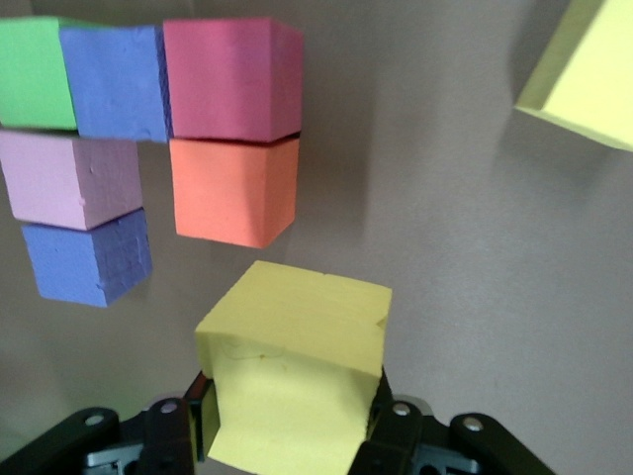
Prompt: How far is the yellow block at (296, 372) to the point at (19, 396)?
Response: ~49.2 cm

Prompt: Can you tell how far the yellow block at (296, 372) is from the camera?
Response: Maybe 12.2 cm.

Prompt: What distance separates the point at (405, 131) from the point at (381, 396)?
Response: Roughly 17.2 cm.

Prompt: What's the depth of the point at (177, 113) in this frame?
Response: It's roughly 21.3 cm from the lens.

